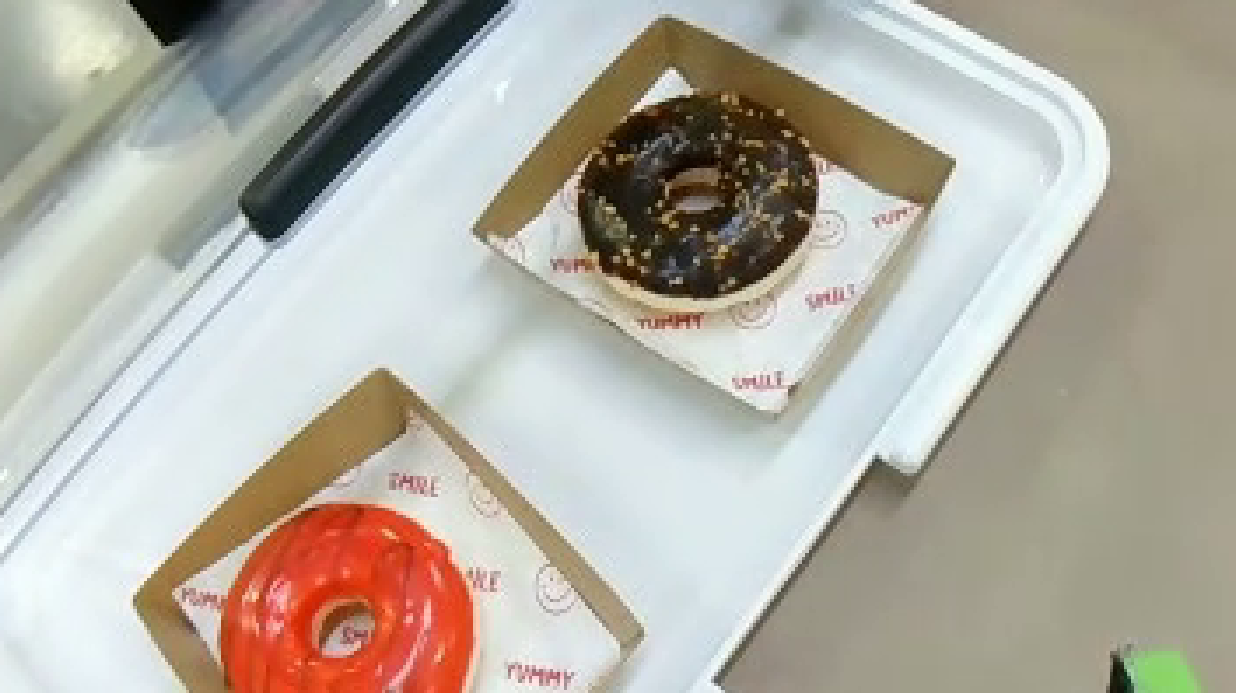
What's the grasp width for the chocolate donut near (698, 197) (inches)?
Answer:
3.6 inches
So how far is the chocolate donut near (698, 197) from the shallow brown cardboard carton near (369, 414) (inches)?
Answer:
5.9 inches
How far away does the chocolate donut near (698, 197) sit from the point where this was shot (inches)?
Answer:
19.1 inches
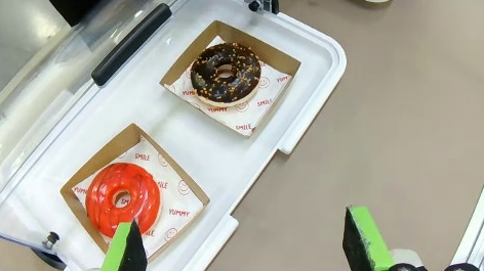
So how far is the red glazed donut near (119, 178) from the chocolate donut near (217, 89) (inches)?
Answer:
6.5 inches
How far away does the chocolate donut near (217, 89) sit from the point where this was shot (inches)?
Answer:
18.6 inches
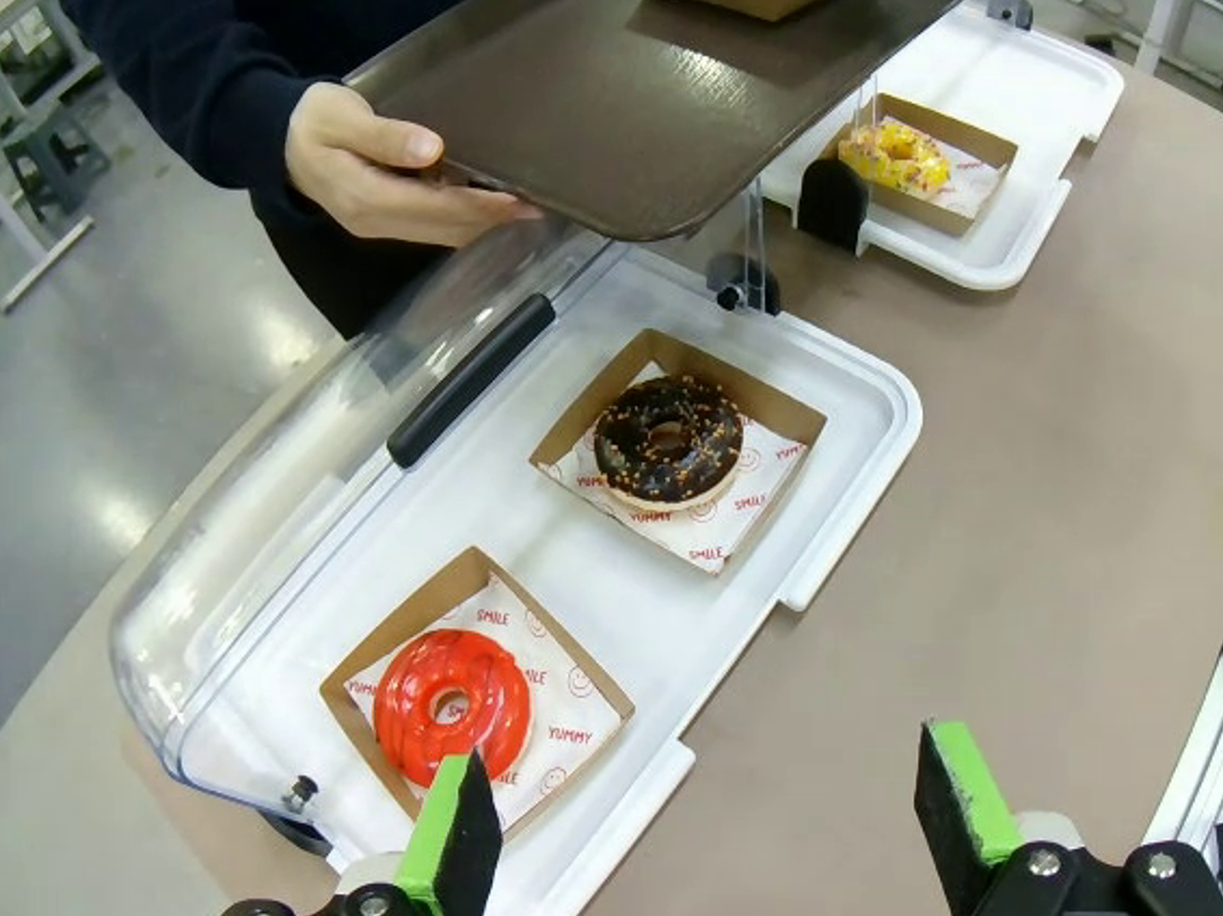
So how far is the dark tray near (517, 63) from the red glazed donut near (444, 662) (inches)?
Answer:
14.1 inches
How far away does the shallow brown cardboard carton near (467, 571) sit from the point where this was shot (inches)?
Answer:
17.9 inches
